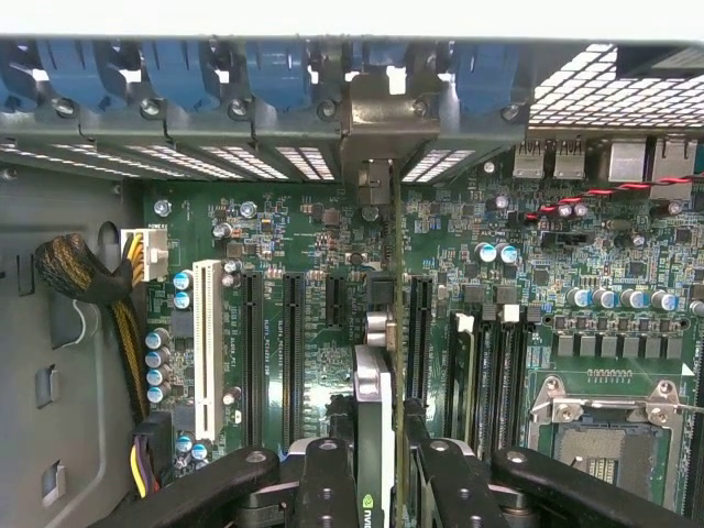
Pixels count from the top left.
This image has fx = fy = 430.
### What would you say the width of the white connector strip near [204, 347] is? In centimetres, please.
1.3 centimetres.

